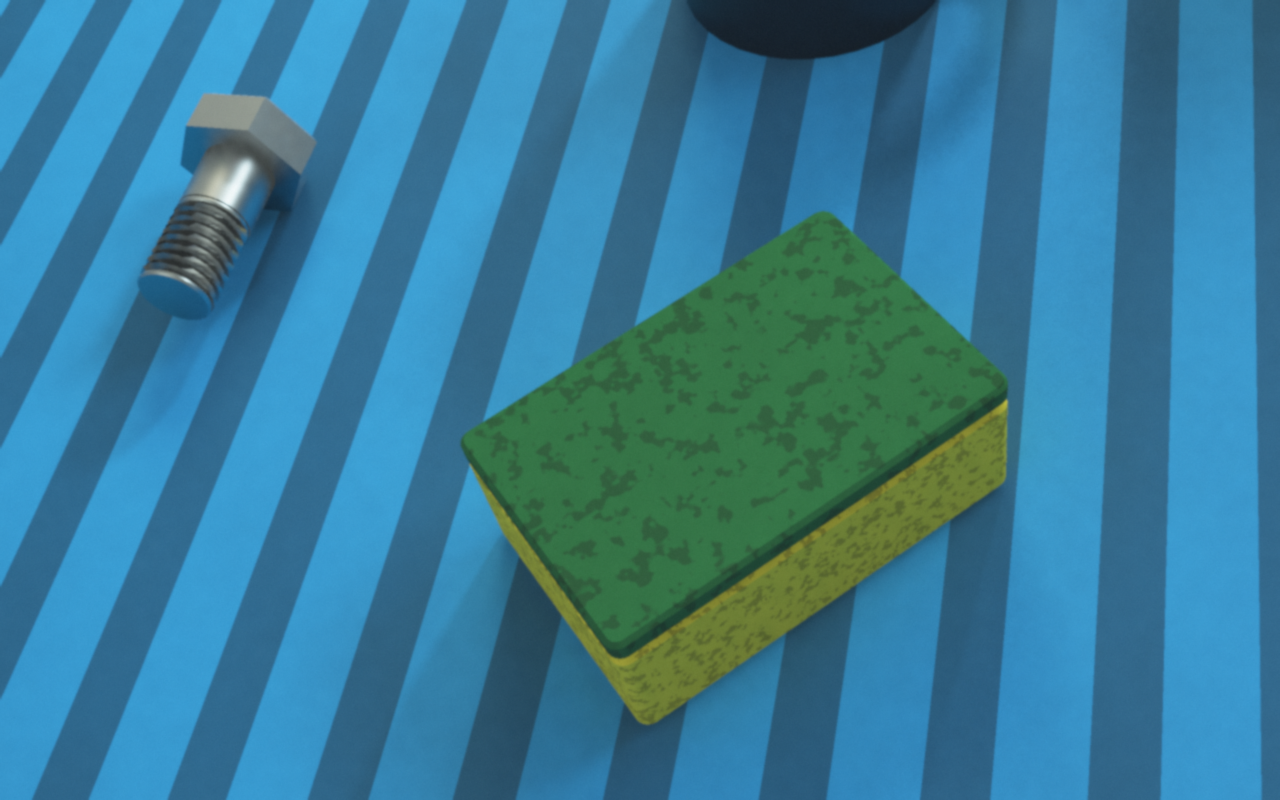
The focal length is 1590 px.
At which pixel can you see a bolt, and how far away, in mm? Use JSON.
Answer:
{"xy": [224, 197], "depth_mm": 400}

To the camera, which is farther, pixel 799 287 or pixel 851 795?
pixel 799 287

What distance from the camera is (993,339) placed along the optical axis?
1.189 feet

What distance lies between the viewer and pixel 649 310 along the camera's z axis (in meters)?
0.385

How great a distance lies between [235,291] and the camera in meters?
0.413

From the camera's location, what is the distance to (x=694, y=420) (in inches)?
12.53

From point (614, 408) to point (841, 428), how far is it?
0.047 metres

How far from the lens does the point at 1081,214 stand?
1.242ft

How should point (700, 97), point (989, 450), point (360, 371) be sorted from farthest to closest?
point (700, 97) → point (360, 371) → point (989, 450)

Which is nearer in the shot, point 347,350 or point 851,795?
point 851,795

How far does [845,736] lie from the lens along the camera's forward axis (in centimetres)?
31.4

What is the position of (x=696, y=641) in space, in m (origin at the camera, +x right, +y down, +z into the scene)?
(0.011, 0.047, 0.308)

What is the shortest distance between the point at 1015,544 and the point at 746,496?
0.065 meters

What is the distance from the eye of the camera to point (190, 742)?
33.9 centimetres

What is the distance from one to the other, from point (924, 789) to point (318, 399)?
0.569ft

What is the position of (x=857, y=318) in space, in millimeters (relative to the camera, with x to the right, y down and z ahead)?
(45, -17, 326)

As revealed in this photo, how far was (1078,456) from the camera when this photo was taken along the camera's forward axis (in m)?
0.341
